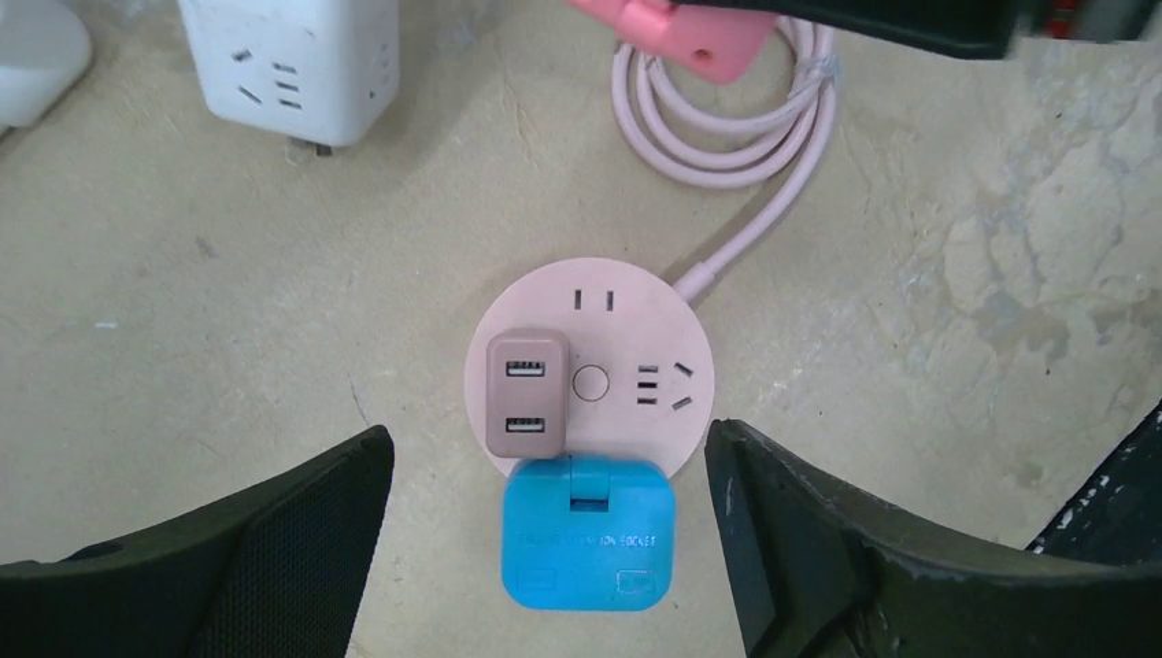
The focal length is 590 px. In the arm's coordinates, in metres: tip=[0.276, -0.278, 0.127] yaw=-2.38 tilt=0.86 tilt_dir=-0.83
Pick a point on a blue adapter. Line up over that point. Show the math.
Blue adapter: at (589, 538)
Where the gripper would land: (560, 412)
Error right in the picture ~ 0.010 m
Error up in the picture ~ -0.050 m
Picture right, in the arm's axes = (cos(yaw), sin(yaw)) = (cos(-2.38), sin(-2.38)) = (-0.724, -0.690)
Picture up, in the arm's axes = (-sin(yaw), cos(yaw)) = (0.690, -0.724)
Move = error right * picture right + error up * picture up = 0.010 * (-0.724, -0.690) + (-0.050) * (0.690, -0.724) = (-0.042, 0.029) m
Goal = tip + move = (0.276, -0.278) + (-0.042, 0.029) = (0.234, -0.249) m
Length of the move = sqrt((-0.042)**2 + 0.029**2) = 0.051 m
Already lined up (within 0.02 m)? 0.051 >= 0.02, so no
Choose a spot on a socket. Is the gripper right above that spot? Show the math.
Socket: at (592, 359)
Where the gripper would land: (560, 412)
Error right in the picture ~ 0.012 m
Error up in the picture ~ 0.015 m
Picture right, in the arm's axes = (cos(yaw), sin(yaw)) = (cos(-2.38), sin(-2.38)) = (-0.724, -0.690)
Picture up, in the arm's axes = (-sin(yaw), cos(yaw)) = (0.690, -0.724)
Move = error right * picture right + error up * picture up = 0.012 * (-0.724, -0.690) + 0.015 * (0.690, -0.724) = (0.002, -0.019) m
Goal = tip + move = (0.276, -0.278) + (0.002, -0.019) = (0.278, -0.297) m
Length of the move = sqrt(0.002**2 + (-0.019)**2) = 0.019 m
Lined up (within 0.02 m)? 0.019 < 0.02, so yes
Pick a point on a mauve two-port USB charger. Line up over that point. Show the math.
Mauve two-port USB charger: at (526, 394)
Where the gripper would land: (560, 412)
Error right in the picture ~ -0.011 m
Error up in the picture ~ 0.006 m
Picture right, in the arm's axes = (cos(yaw), sin(yaw)) = (cos(-2.38), sin(-2.38)) = (-0.724, -0.690)
Picture up, in the arm's axes = (-sin(yaw), cos(yaw)) = (0.690, -0.724)
Move = error right * picture right + error up * picture up = -0.011 * (-0.724, -0.690) + 0.006 * (0.690, -0.724) = (0.012, 0.003) m
Goal = tip + move = (0.276, -0.278) + (0.012, 0.003) = (0.288, -0.275) m
Length of the move = sqrt(0.012**2 + 0.003**2) = 0.012 m
Already lined up (within 0.02 m)? 0.012 < 0.02, so yes
